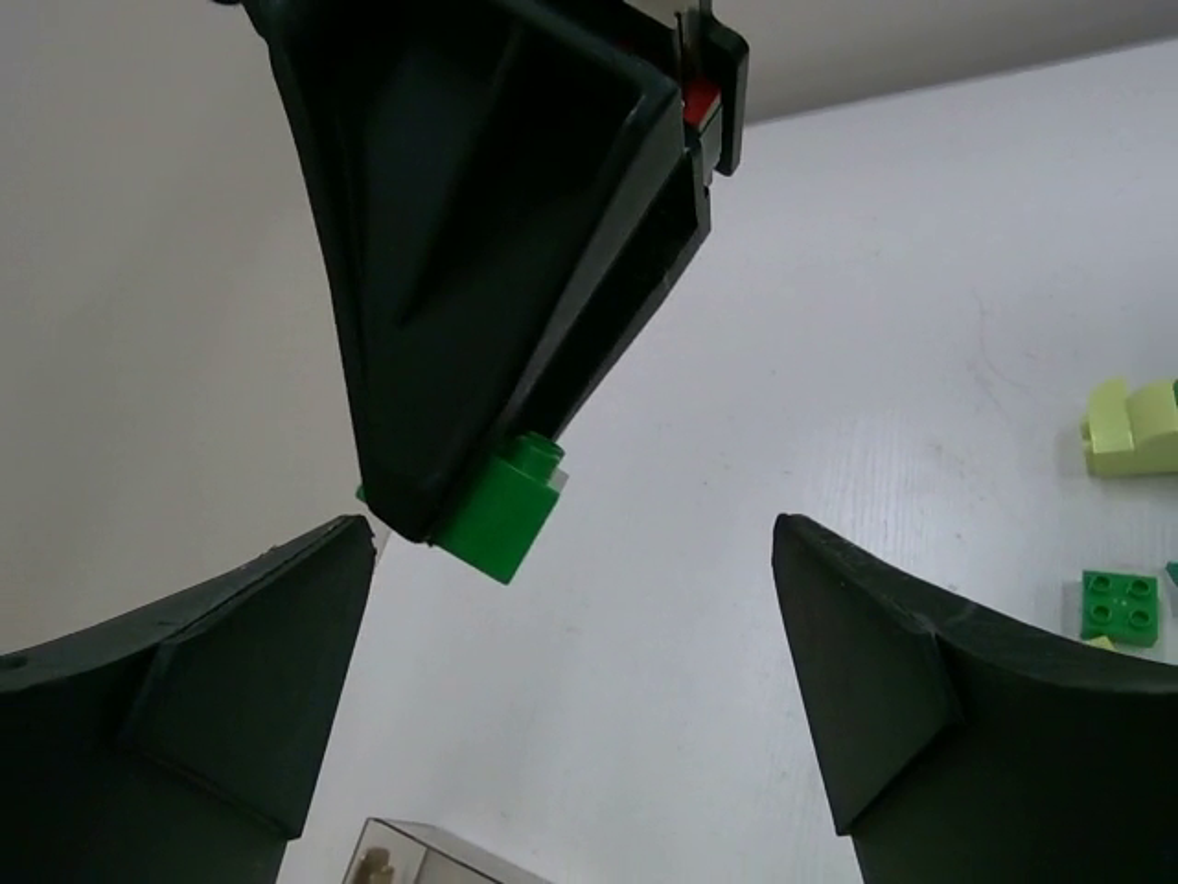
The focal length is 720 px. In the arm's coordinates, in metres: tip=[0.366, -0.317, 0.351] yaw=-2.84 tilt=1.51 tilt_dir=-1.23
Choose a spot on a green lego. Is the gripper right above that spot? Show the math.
Green lego: at (505, 511)
Spot straight below the gripper: (566, 530)
Offset right in the picture ≈ 0.002 m
Offset up in the picture ≈ -0.010 m, after correcting for the viewing angle (in raw pixels, the point is above the landing spot)
Picture right, in the arm's axes = (cos(yaw), sin(yaw)) = (cos(-2.84), sin(-2.84)) = (-0.955, -0.297)
Picture up, in the arm's axes = (-sin(yaw), cos(yaw)) = (0.297, -0.955)
Move = offset right × picture right + offset up × picture up = 0.002 × (-0.955, -0.297) + (-0.010) × (0.297, -0.955) = (-0.005, 0.009) m
Target = tip + move = (0.366, -0.317) + (-0.005, 0.009) = (0.361, -0.308) m
Length of the move = √((-0.005)² + 0.009²) = 0.010 m
Lined up (within 0.02 m)? 0.010 < 0.02, so yes
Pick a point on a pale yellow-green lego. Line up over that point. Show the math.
Pale yellow-green lego: at (1131, 431)
Spot straight below the gripper: (566, 530)
Offset right in the picture ≈ 0.181 m
Offset up in the picture ≈ 0.155 m
Picture right, in the arm's axes = (cos(yaw), sin(yaw)) = (cos(-2.84), sin(-2.84)) = (-0.955, -0.297)
Picture up, in the arm's axes = (-sin(yaw), cos(yaw)) = (0.297, -0.955)
Move = offset right × picture right + offset up × picture up = 0.181 × (-0.955, -0.297) + 0.155 × (0.297, -0.955) = (-0.127, -0.202) m
Target = tip + move = (0.366, -0.317) + (-0.127, -0.202) = (0.239, -0.519) m
Length of the move = √((-0.127)² + (-0.202)²) = 0.239 m
Lined up before the move (within 0.02 m)? 0.239 ≥ 0.02, so no
